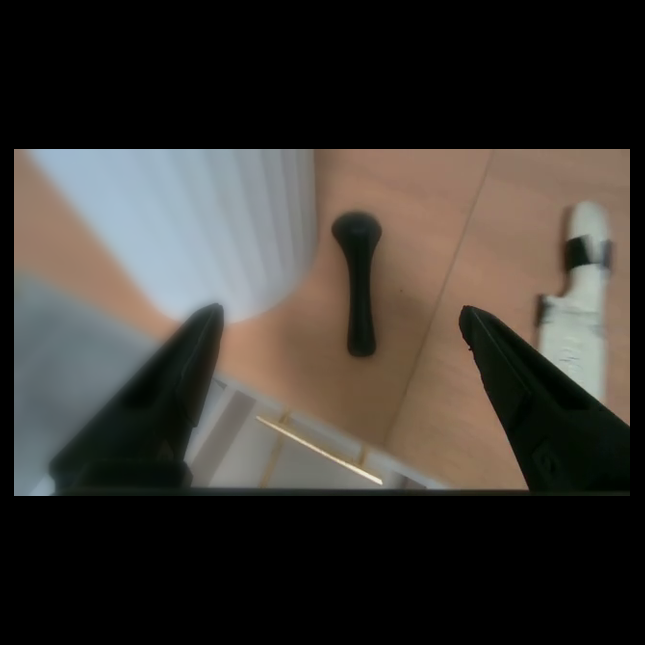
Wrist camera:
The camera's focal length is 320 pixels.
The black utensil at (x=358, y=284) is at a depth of 26 centimetres.
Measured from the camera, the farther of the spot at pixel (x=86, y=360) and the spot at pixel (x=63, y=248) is the spot at pixel (x=86, y=360).
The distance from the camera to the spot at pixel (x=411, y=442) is 22 centimetres.
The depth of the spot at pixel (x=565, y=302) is 26 centimetres.
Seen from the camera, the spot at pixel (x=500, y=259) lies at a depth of 30 centimetres.
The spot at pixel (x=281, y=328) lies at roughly 26 centimetres from the camera.
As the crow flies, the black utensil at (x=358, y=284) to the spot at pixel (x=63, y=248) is 28 centimetres.
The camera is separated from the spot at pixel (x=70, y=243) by 30 centimetres.
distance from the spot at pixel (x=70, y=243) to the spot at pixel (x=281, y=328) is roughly 23 centimetres
